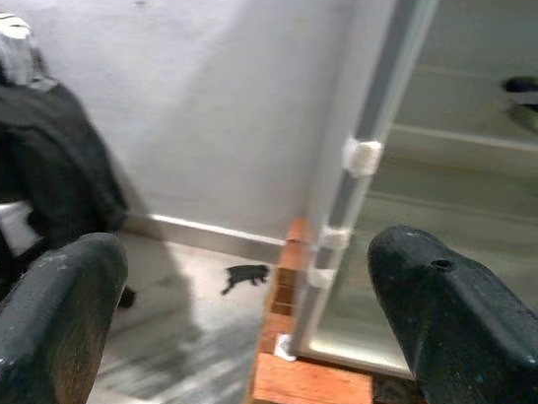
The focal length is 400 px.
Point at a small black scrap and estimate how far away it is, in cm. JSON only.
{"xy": [256, 273], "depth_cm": 111.8}
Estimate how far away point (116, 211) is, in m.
0.745
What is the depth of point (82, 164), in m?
0.684
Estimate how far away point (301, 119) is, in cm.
88.3
